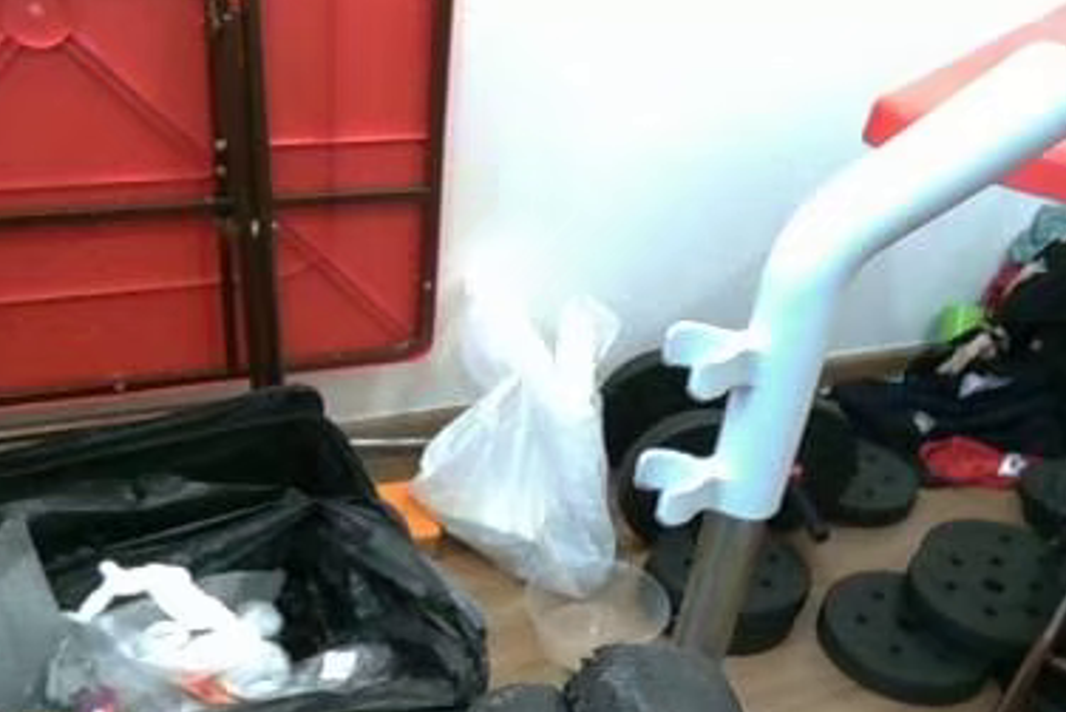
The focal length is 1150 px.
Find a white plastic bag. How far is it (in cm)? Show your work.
Position in the image: (514, 472)
Edge pixels: (508, 570), (536, 330)
Span in pixels = √((536 - 508)² + (570 - 330)²) = 242 px
Physical span ≈ 29.4 cm
Distance from the camera = focal length × physical span / span in pixels = 1150 × 29.4 / 242 = 139.7 cm
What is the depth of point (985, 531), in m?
1.500
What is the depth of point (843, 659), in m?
1.338
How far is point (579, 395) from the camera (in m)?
1.374
